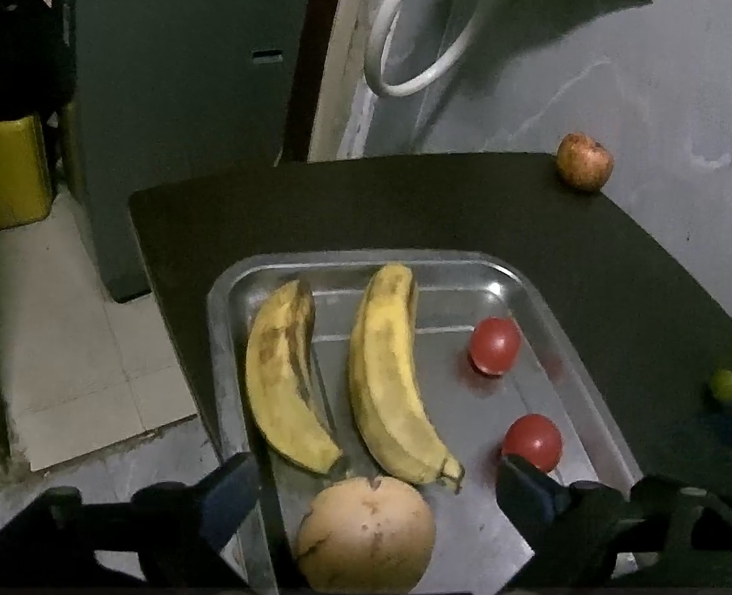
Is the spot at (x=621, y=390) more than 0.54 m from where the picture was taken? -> No
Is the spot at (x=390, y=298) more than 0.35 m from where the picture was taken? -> No
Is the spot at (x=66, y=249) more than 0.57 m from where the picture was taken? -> Yes
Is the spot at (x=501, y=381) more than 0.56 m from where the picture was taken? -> No
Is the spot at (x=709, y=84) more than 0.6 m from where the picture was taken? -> No
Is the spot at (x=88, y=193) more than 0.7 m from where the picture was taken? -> Yes
